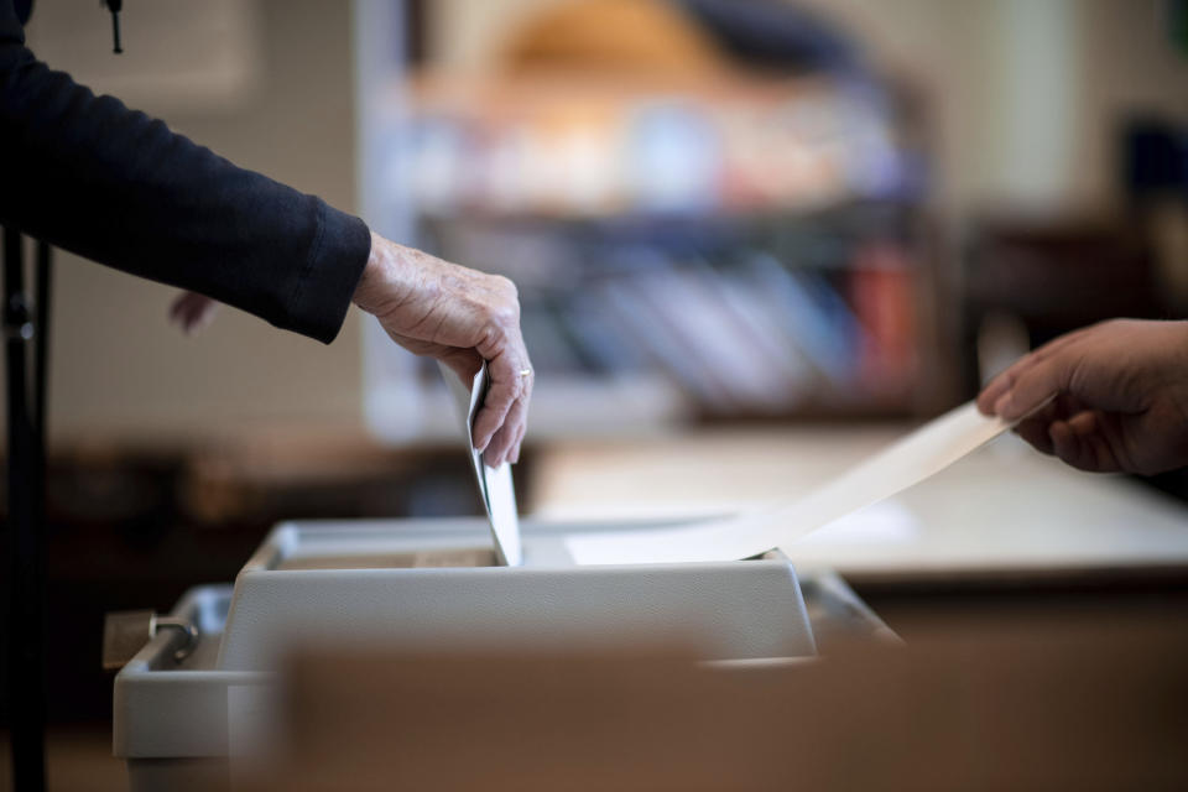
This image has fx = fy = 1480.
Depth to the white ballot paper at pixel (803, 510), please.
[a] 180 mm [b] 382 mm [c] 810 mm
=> c
